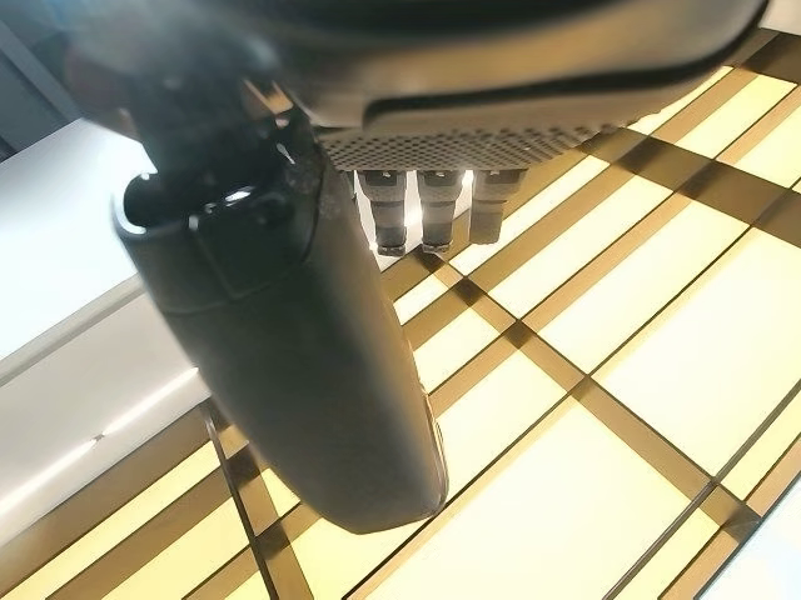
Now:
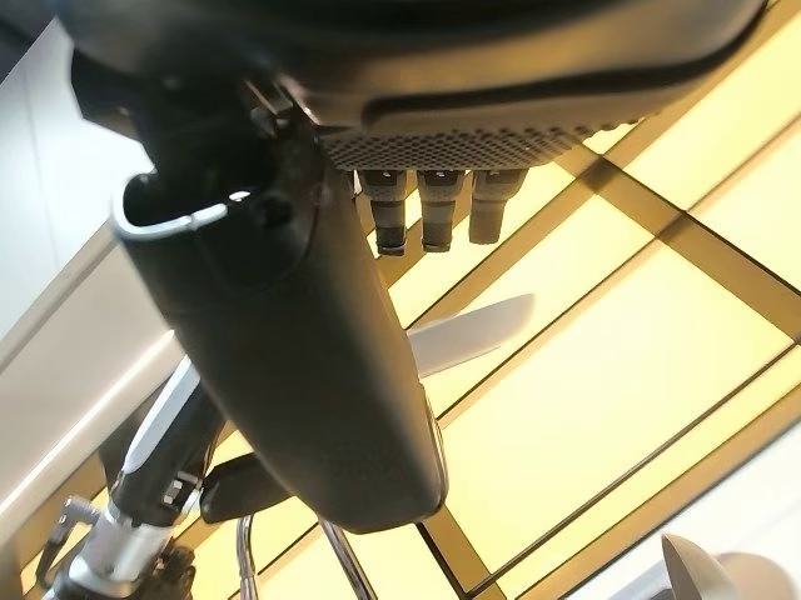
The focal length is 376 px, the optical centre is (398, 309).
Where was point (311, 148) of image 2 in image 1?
on the gripper
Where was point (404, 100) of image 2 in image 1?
on the gripper
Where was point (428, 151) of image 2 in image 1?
on the gripper
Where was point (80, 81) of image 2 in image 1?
on the gripper
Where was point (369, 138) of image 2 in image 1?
on the gripper
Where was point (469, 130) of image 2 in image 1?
on the gripper
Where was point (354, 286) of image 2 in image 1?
on the gripper
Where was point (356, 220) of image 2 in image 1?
on the gripper
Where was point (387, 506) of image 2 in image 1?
on the gripper
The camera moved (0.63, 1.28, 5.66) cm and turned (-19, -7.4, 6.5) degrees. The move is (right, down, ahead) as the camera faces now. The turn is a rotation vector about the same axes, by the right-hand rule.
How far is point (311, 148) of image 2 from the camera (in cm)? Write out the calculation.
Same point in image 1: it moves with the camera, so can't triangulate
Depth by eye ≈ 5.8 cm
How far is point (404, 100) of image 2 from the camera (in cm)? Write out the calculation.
Same point in image 1: it moves with the camera, so can't triangulate
Depth by eye ≈ 5.3 cm
